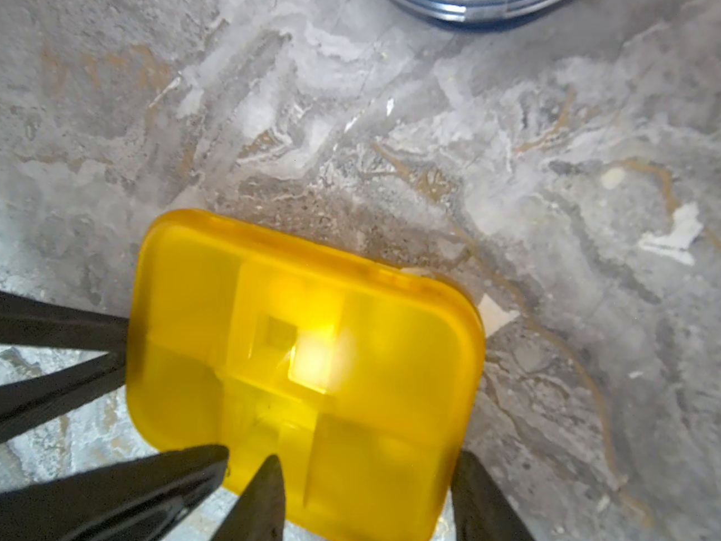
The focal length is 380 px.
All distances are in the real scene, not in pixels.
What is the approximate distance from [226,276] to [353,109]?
0.06 m

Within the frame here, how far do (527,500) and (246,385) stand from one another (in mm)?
83

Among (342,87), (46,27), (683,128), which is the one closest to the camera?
(683,128)

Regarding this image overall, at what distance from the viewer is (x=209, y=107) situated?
0.390 feet

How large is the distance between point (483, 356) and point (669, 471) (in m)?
0.06

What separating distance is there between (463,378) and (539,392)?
0.03m

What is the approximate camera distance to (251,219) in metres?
0.12

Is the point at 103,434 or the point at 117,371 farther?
the point at 103,434

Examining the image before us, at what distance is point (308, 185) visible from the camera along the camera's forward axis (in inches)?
4.41

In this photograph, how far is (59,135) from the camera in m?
0.14

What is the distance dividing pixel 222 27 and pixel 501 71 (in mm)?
84

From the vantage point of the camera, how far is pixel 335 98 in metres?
0.11

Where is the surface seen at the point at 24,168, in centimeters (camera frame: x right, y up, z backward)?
(-12.7, 3.6, -14.5)

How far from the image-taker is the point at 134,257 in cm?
13.4

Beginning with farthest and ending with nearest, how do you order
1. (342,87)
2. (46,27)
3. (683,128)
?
1. (46,27)
2. (342,87)
3. (683,128)

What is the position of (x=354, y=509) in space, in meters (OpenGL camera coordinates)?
(-0.001, -0.058, -0.099)

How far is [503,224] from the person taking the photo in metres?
0.10

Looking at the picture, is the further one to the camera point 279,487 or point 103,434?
point 103,434

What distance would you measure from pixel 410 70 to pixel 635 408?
0.10 meters

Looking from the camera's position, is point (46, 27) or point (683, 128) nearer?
point (683, 128)

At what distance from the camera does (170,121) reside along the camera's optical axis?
0.12m

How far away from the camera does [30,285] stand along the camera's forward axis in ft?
0.49

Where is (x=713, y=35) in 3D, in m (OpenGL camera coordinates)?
(0.079, 0.049, -0.079)
